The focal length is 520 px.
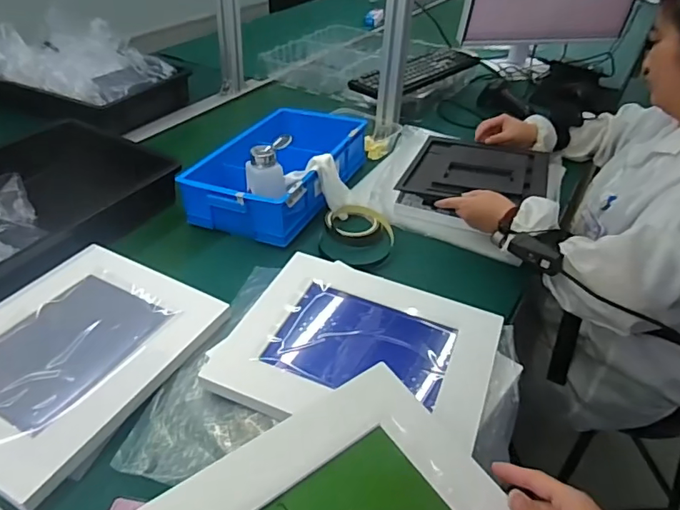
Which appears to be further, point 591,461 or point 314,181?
point 591,461

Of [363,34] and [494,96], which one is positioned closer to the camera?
[494,96]

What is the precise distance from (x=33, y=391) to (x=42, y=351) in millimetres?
58

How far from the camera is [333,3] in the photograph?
157.0cm

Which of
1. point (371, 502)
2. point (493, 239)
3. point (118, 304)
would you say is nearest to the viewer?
point (371, 502)

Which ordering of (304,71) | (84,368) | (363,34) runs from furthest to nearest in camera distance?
(363,34), (304,71), (84,368)

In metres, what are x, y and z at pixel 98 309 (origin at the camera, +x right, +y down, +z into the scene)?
(-0.310, 0.070, 0.668)

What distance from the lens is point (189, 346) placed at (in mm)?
633

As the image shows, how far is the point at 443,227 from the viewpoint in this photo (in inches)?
34.09

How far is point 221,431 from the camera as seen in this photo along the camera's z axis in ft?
1.854

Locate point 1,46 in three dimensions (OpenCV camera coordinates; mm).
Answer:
(-752, -464, 1156)

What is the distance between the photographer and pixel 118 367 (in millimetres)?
608

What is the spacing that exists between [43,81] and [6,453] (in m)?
0.813

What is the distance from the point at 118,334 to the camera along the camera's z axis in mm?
642

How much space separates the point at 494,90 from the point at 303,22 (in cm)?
60.2

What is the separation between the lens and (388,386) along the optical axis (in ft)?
1.629

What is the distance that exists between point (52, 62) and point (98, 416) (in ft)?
2.747

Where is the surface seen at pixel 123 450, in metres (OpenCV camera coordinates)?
(-0.223, 0.201, 0.536)

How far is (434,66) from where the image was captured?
1276 millimetres

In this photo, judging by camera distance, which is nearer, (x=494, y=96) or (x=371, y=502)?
(x=371, y=502)

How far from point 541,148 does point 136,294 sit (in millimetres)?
809

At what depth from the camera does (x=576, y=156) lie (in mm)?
1057

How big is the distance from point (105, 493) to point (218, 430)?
0.120 metres
